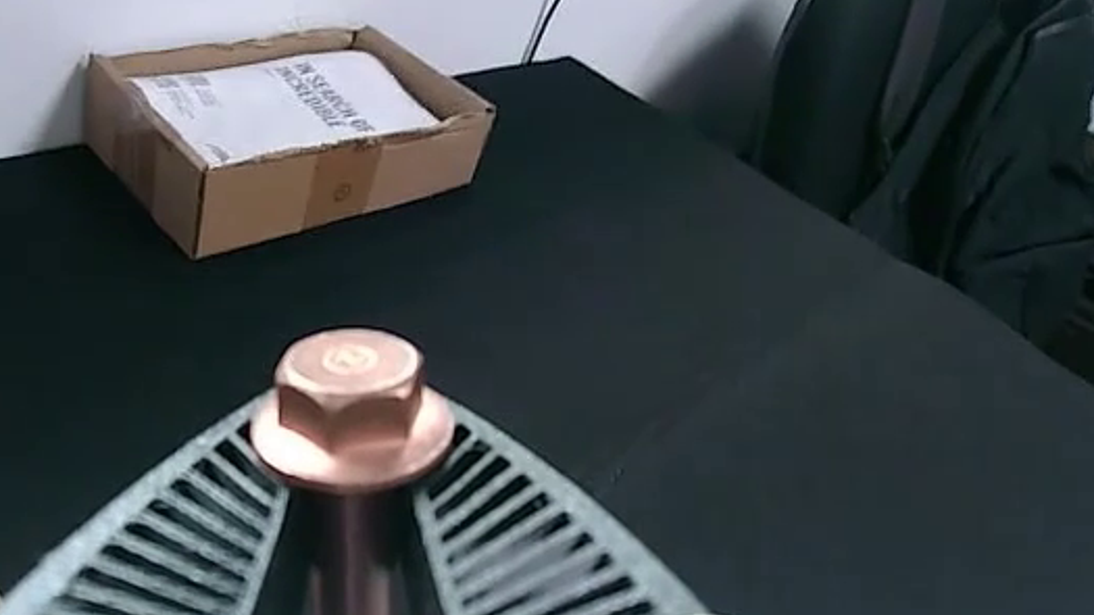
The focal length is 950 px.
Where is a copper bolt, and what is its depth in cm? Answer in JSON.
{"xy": [351, 428], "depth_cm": 10.6}
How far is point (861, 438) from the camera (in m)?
0.54
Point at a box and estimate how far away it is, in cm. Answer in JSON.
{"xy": [207, 211], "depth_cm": 46.5}
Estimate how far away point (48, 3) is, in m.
0.47
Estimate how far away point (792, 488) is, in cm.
48.1
